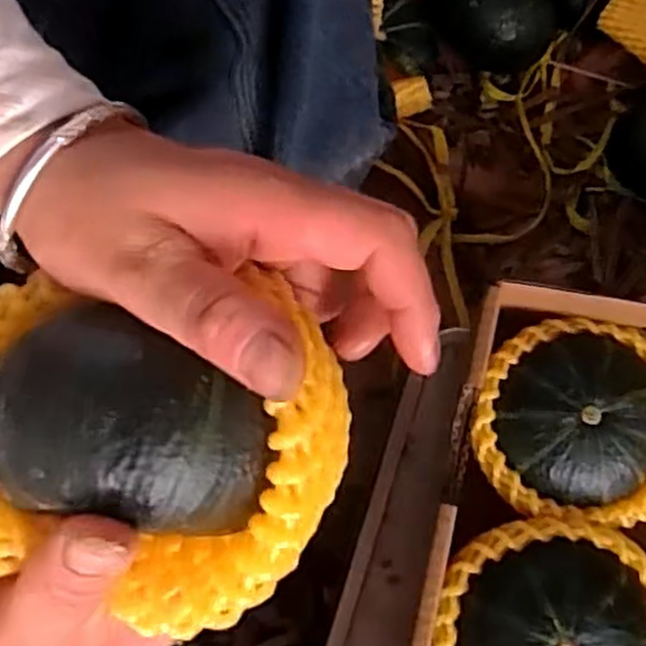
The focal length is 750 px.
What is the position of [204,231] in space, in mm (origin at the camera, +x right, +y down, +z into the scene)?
(-32, -26, 210)

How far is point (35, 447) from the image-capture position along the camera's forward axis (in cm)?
20.2

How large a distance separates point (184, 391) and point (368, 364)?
14.12 inches

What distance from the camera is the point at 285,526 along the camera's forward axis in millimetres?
210

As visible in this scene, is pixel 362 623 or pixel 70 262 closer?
pixel 70 262

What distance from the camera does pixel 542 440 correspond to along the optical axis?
0.390 meters

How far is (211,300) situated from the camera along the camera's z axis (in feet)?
0.640

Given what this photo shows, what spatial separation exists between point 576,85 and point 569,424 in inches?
12.24

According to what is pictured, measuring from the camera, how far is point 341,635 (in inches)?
17.50

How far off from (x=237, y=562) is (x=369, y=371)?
34.8 centimetres

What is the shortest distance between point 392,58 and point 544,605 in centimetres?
38.0

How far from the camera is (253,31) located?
15.12 inches

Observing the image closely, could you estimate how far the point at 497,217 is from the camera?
22.23 inches

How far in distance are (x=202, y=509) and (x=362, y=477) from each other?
34.0 cm

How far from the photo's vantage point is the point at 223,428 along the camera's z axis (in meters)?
0.208

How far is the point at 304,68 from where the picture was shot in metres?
0.416

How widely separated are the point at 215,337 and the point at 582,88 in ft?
1.575

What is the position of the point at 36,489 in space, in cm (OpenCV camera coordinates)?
(-7.4, 4.3, 20.8)

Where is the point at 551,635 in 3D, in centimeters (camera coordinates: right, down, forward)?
(10.9, 14.7, 36.3)
